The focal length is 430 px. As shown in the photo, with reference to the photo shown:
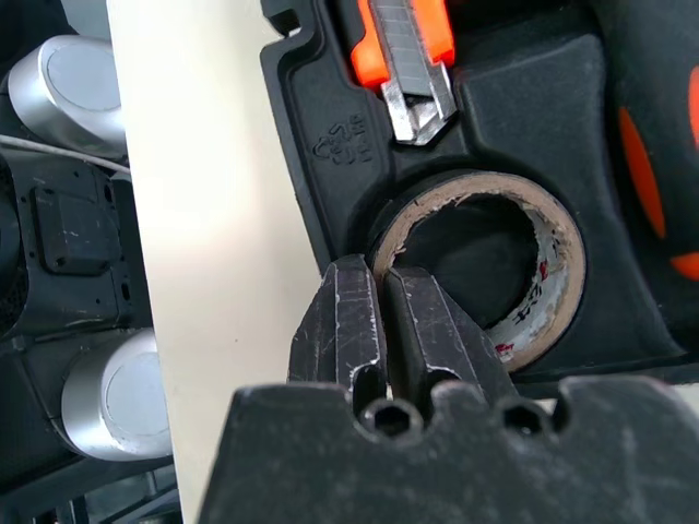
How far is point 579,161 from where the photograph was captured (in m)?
0.101

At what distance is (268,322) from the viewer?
14.1 cm

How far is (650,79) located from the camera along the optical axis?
0.319 feet

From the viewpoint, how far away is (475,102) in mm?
108

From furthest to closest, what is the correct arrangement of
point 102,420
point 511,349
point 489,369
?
point 102,420 → point 511,349 → point 489,369

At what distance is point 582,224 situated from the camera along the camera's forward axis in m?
0.101

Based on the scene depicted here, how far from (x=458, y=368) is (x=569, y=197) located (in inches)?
2.43

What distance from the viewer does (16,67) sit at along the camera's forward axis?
0.985ft

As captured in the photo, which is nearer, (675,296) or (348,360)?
(348,360)

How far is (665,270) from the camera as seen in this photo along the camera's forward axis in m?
0.098

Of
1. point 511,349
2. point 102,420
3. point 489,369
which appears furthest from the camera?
point 102,420

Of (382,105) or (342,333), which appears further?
(382,105)

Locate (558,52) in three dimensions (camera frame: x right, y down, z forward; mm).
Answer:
(51, -49, 104)

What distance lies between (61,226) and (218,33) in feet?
0.630

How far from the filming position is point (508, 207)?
112 millimetres

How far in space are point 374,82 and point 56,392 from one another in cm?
29.4

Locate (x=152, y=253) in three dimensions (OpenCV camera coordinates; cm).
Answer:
(-6.8, -0.1, 15.2)

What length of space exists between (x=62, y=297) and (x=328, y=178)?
9.49 inches

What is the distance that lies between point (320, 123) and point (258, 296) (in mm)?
60

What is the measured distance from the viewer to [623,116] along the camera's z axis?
0.334 feet

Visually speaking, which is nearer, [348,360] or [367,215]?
[348,360]

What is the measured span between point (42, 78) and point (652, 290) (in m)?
0.354

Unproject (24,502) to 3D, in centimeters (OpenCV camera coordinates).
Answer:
(-20.7, 15.9, 27.3)
